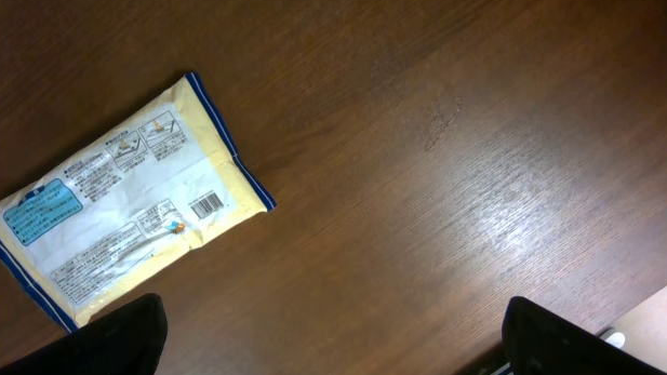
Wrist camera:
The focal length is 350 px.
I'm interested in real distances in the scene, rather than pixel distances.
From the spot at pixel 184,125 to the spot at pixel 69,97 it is 11.1 cm.
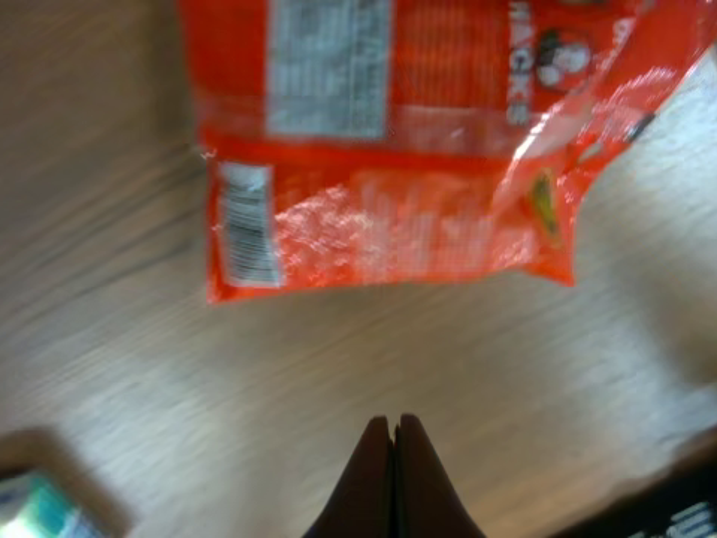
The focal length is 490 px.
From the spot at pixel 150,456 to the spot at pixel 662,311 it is 26.2 cm.
